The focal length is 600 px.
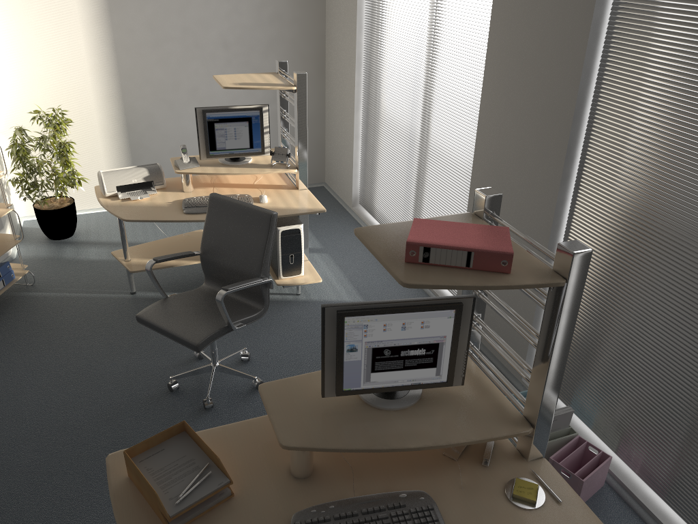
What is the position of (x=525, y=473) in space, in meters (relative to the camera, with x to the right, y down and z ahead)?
(0.61, 0.74, 2.10)

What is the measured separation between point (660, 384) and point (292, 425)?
1.73 metres

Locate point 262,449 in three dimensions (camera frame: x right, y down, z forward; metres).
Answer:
(-0.31, 0.67, 2.17)

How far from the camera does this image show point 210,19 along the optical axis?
545 cm

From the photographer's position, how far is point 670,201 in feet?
8.28

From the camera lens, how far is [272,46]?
575 cm

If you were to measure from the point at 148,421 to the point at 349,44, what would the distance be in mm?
3641

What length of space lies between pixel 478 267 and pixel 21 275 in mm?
3817

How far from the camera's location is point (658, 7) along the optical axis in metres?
2.44

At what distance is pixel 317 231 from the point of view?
18.2 ft

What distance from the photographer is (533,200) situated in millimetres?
3265

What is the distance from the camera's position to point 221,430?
225 centimetres

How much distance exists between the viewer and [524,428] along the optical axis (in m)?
2.08

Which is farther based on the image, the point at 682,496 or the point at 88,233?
the point at 88,233

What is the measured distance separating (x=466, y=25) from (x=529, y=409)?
8.43 ft

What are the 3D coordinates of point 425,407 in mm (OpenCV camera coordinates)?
(271, 519, 2156)

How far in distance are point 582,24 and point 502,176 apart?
972 millimetres

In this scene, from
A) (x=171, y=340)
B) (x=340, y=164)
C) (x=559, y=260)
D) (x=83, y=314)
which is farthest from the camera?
(x=340, y=164)

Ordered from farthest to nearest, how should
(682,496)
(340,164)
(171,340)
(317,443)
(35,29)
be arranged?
(340,164) → (35,29) → (171,340) → (682,496) → (317,443)

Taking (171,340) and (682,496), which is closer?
(682,496)

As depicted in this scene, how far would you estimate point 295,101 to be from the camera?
418 centimetres

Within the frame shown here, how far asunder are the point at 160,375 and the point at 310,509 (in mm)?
2024

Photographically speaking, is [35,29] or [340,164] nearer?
[35,29]
